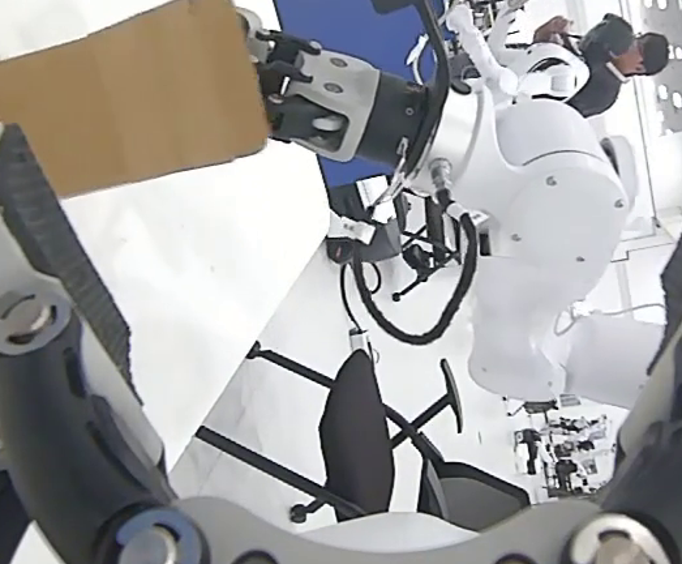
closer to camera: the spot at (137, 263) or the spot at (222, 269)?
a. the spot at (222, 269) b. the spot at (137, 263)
b
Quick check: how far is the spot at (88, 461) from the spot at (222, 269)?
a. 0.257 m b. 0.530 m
b
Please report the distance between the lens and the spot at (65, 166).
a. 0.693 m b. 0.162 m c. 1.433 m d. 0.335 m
d
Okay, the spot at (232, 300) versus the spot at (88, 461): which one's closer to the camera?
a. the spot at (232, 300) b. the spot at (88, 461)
b
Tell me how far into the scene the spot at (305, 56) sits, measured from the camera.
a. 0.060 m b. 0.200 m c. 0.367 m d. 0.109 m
c
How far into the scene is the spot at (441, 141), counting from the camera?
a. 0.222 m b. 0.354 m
b
